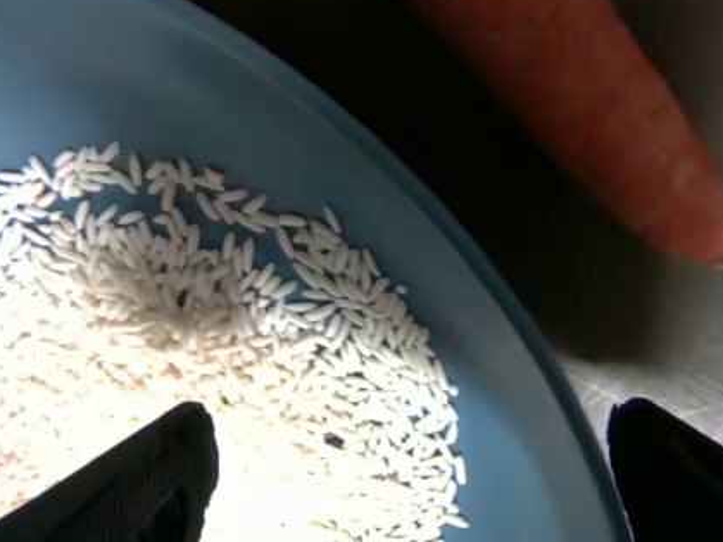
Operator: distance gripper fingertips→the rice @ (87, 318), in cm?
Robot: 7.8 centimetres
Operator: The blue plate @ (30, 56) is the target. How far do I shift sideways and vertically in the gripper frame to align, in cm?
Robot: 6.8 centimetres to the left, 5.7 centimetres up
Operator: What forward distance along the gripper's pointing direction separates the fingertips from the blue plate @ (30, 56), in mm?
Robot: 33 millimetres
